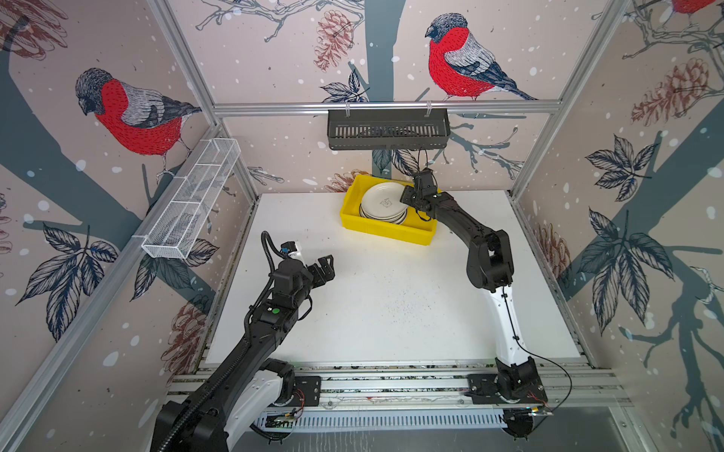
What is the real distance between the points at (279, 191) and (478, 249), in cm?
96.5
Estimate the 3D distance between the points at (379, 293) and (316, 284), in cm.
27.3
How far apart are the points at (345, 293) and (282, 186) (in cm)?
60.3
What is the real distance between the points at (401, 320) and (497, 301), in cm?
33.4
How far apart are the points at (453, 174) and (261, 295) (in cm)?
94.2
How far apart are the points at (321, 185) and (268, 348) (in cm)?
83.2
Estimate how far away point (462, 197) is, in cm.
125.5
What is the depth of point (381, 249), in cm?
105.9
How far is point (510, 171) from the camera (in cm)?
121.8
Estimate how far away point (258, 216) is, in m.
1.185
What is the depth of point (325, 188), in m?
1.277
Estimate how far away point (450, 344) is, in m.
0.835
